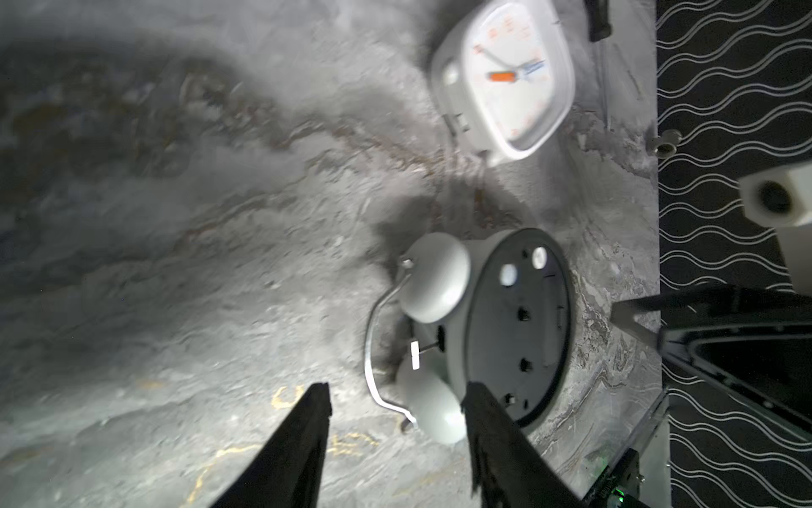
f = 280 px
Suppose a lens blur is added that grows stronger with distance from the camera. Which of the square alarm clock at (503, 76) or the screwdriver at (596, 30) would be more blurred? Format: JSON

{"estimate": "the screwdriver"}

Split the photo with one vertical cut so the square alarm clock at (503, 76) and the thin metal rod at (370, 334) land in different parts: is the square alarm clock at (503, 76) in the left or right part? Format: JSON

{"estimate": "right"}

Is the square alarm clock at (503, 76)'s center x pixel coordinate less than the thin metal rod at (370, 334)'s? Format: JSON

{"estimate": "no"}

